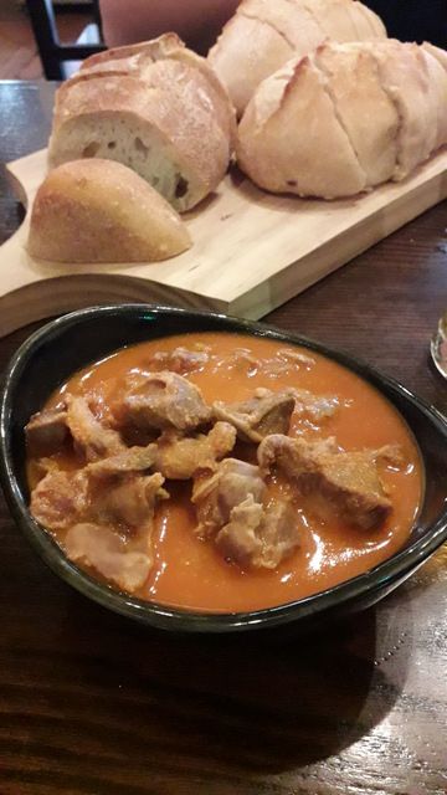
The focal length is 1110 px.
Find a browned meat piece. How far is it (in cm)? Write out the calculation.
Pixel: (332, 476)
Edge pixels: (263, 440), (391, 507)
Size in the image = sqrt((391 - 263)^2 + (507 - 440)^2) = 144 px
Real size ≈ 5.2 cm
Distance from the camera = focal length * real size / size in the image = 1110 * 5.2 / 144 = 40.1 cm
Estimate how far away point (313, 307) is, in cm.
58.8
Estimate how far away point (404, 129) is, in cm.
62.9
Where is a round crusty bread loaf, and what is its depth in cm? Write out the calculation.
Pixel: (148, 118)
Edge pixels: (61, 88), (232, 145)
Size in the image = sqrt((232 - 61)^2 + (145 - 88)^2) = 180 px
Real size ≈ 10.1 cm
Distance from the camera = focal length * real size / size in the image = 1110 * 10.1 / 180 = 62.3 cm
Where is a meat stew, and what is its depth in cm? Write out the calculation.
Pixel: (221, 471)
Edge pixels: (31, 460), (422, 482)
Size in the image = sqrt((422 - 31)^2 + (482 - 460)^2) = 392 px
Real size ≈ 14.4 cm
Distance from the camera = focal length * real size / size in the image = 1110 * 14.4 / 392 = 40.8 cm
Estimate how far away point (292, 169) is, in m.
0.625
